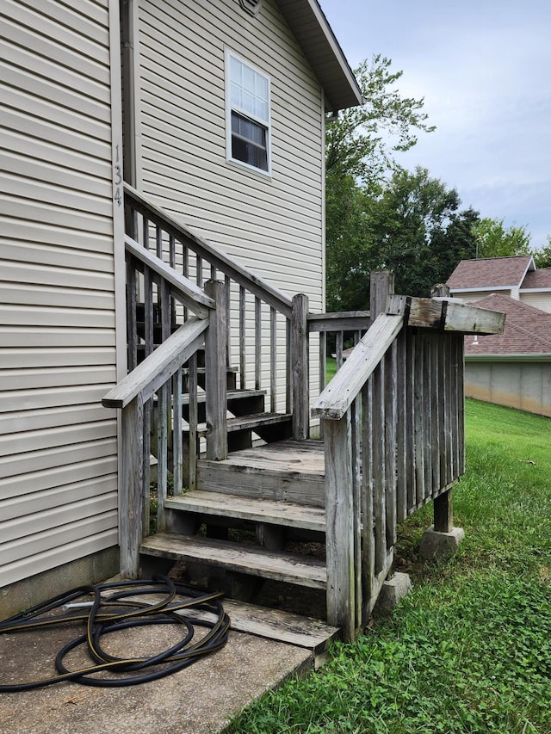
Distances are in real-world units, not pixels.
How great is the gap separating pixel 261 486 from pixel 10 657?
1.50 metres

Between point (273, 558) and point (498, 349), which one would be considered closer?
point (273, 558)

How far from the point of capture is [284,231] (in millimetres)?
8023

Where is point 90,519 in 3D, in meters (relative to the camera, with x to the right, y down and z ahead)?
(-1.00, 0.83, 3.27)

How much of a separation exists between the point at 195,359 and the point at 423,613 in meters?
1.87

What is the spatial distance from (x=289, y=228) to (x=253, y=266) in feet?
3.63

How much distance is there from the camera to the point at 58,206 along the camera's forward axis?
3105mm

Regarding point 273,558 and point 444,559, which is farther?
point 444,559

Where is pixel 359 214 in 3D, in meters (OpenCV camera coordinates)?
(3.18, -5.77, 22.86)

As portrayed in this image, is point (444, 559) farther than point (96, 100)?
Yes

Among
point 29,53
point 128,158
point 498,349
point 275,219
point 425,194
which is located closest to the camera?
point 29,53

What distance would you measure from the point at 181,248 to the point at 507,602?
4.43 m

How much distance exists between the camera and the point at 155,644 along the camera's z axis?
248cm

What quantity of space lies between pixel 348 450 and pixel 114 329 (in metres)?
1.59

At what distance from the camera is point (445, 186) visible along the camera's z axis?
37.3m

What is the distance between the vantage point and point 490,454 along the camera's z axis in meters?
7.76

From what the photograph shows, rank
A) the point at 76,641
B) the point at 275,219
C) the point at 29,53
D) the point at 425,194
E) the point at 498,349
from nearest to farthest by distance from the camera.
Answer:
1. the point at 76,641
2. the point at 29,53
3. the point at 275,219
4. the point at 498,349
5. the point at 425,194

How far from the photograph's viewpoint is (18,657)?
2.40 m

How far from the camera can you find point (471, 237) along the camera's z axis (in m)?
36.4

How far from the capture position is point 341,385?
2643 mm

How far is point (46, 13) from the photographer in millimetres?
3012

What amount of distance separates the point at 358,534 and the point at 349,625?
1.25 ft

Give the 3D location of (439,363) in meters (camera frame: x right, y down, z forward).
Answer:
(1.09, -0.02, 4.00)
